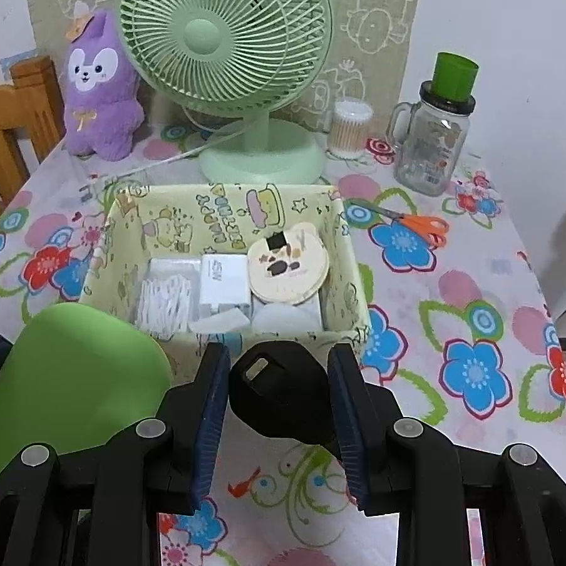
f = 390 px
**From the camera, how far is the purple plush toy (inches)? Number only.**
17.7

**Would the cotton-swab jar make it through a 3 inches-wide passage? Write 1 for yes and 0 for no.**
1

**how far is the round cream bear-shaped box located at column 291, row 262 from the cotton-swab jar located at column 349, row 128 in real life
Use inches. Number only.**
10.2

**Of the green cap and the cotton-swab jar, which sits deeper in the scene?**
cotton-swab jar

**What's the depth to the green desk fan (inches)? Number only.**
11.6

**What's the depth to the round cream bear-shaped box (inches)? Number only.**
13.1

